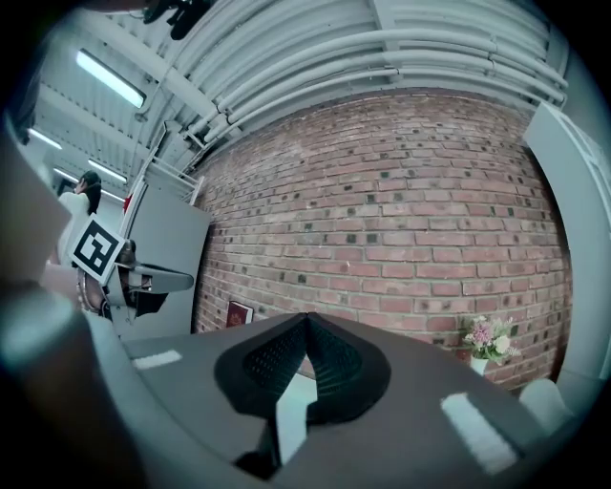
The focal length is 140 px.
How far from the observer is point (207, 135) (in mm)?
1223

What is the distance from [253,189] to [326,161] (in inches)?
20.17

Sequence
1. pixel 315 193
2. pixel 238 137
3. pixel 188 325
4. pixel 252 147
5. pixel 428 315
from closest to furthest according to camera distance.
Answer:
pixel 428 315, pixel 315 193, pixel 188 325, pixel 252 147, pixel 238 137

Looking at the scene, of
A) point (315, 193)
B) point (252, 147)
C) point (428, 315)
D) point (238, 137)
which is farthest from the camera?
point (238, 137)

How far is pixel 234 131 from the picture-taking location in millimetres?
1337

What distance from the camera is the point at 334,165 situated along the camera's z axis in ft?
2.24

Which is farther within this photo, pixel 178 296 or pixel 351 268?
pixel 178 296

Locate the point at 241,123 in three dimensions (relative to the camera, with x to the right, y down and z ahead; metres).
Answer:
(-0.660, -1.161, 1.106)

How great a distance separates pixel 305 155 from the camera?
0.79 m

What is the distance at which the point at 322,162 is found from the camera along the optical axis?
721mm

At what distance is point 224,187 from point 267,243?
815 mm

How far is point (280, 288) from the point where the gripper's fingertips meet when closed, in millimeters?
556

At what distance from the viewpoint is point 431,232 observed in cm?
42.6

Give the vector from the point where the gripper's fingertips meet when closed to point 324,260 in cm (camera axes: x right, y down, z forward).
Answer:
(7.0, 2.1, 47.1)

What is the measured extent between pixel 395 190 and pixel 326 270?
435 millimetres

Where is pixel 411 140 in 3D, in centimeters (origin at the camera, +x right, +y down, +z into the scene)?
(50.9, -49.8, 53.3)

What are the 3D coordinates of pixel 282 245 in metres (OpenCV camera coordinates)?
(-0.126, 0.019, 0.683)

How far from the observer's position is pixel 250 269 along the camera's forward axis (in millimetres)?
730

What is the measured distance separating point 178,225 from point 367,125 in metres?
1.30

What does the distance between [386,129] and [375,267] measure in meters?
0.74

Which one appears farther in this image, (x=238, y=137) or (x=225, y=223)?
(x=238, y=137)

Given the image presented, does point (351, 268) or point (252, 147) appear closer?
point (351, 268)

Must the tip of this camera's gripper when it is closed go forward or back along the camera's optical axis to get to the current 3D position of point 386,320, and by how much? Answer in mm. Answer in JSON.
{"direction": "forward", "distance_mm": 316}

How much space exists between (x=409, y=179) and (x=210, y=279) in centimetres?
127.1

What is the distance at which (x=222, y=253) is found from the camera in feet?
2.88

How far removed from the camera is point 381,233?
1.666 feet

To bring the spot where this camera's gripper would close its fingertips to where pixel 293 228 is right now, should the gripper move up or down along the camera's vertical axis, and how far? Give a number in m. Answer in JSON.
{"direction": "up", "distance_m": 0.116}
